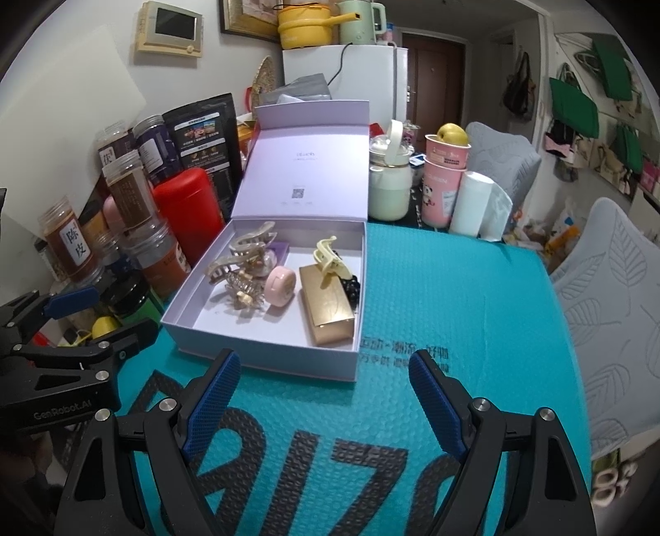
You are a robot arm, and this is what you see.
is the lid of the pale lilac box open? Yes, it's open.
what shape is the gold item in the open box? It's a rectangular block.
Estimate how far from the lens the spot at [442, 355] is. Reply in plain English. It's 26.1 cm away.
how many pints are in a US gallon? There are 8 pints in a US gallon.
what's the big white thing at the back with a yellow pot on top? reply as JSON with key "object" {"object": "refrigerator"}
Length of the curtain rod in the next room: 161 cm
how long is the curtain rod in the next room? 161 cm
